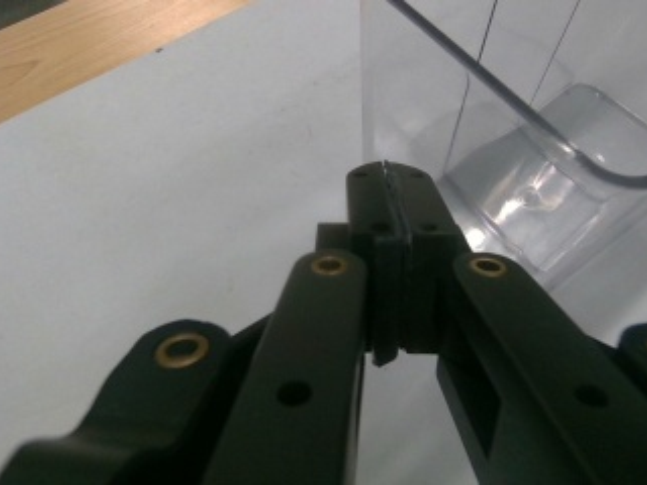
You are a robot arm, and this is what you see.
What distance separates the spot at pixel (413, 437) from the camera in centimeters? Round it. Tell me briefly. Looks like 13 centimeters.
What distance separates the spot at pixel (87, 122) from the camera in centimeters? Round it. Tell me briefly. Looks like 20 centimeters.
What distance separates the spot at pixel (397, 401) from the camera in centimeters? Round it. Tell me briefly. Looks like 14 centimeters.
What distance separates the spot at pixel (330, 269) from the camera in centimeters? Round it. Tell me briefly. Looks like 8 centimeters.
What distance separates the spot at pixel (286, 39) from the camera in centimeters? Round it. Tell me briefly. Looks like 21 centimeters.
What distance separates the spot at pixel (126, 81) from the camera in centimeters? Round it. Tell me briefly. Looks like 21 centimeters.
